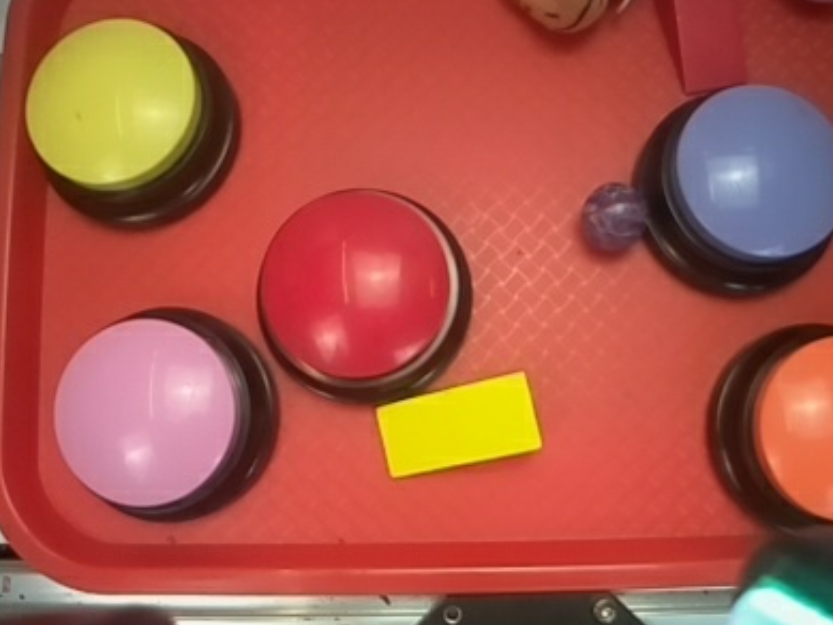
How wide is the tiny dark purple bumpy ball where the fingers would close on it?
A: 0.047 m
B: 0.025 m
B
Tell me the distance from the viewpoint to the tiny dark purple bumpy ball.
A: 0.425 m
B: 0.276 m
B
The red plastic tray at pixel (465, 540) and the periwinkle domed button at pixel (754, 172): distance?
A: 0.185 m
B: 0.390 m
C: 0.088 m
A
